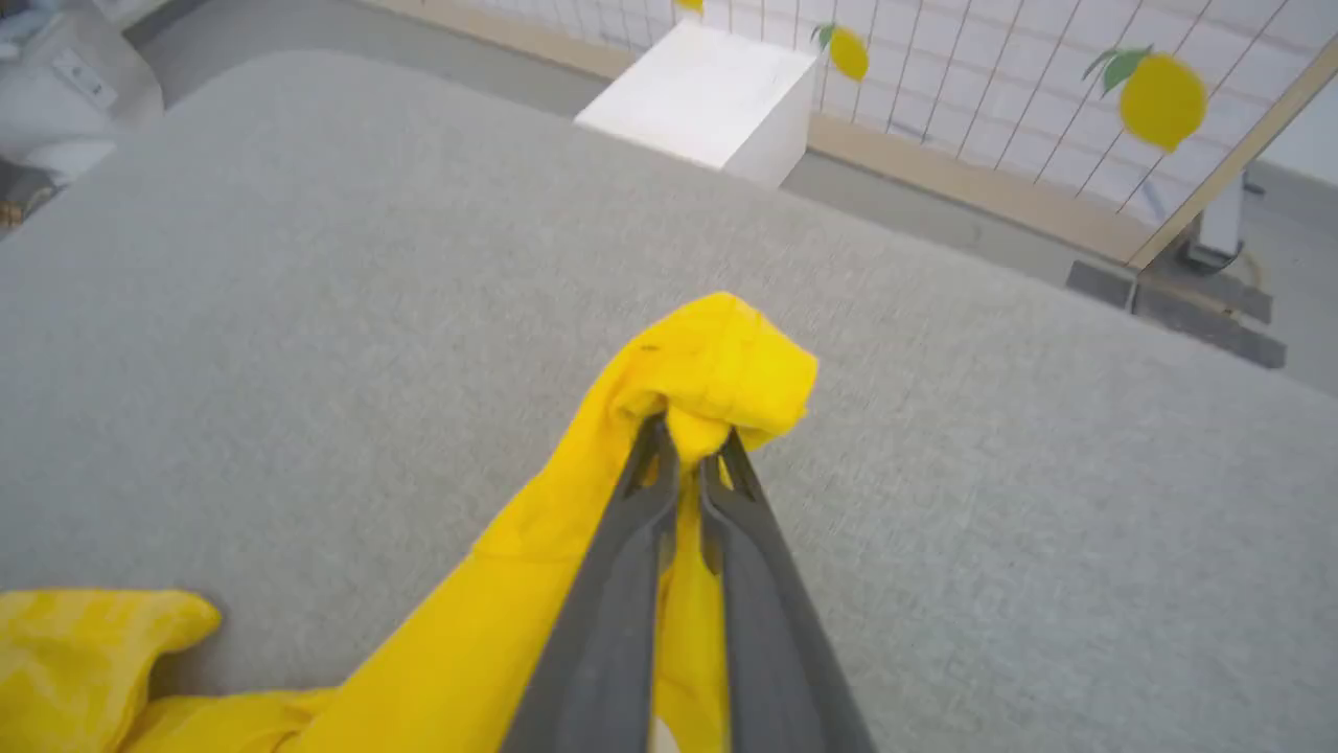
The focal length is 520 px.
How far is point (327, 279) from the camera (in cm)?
25.5
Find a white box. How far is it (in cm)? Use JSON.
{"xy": [708, 100], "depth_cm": 64.0}
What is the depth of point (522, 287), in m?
0.24
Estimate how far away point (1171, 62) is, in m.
0.46
